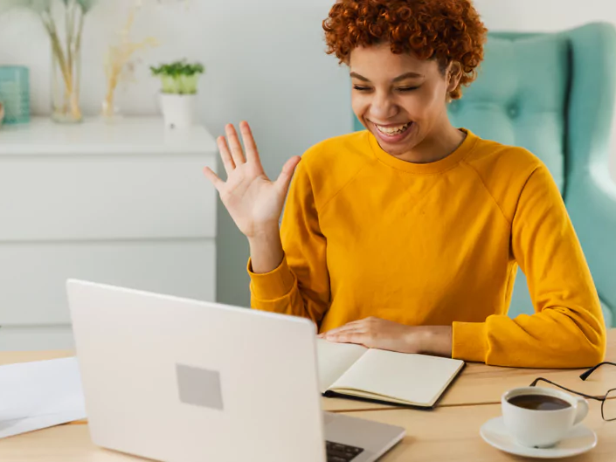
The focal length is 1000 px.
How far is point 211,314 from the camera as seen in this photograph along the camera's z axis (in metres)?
0.97

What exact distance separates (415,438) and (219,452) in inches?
9.4

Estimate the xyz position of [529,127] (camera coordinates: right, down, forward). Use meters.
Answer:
(0.62, -0.29, 2.81)

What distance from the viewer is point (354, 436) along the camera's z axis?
1.12m

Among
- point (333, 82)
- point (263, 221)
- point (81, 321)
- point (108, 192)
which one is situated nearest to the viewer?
point (81, 321)

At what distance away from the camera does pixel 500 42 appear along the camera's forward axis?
2809 millimetres

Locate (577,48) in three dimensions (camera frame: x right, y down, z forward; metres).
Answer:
(0.77, -0.52, 2.84)

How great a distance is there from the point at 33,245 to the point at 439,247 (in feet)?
4.73

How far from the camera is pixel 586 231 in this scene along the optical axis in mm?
2648

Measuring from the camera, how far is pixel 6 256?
8.79 ft

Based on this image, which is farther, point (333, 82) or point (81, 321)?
point (333, 82)

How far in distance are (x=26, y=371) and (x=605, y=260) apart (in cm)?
164

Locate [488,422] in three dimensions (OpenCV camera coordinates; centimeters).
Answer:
(21, 22, 116)

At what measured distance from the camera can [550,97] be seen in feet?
9.26

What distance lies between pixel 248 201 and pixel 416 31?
0.35 metres

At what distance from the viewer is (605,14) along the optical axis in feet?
10.6

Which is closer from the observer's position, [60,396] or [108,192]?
[60,396]

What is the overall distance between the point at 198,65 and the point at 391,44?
158 centimetres

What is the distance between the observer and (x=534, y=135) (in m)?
2.80

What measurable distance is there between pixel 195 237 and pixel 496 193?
1316 mm

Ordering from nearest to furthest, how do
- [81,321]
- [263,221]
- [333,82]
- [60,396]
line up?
1. [81,321]
2. [60,396]
3. [263,221]
4. [333,82]

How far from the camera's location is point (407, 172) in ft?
5.30
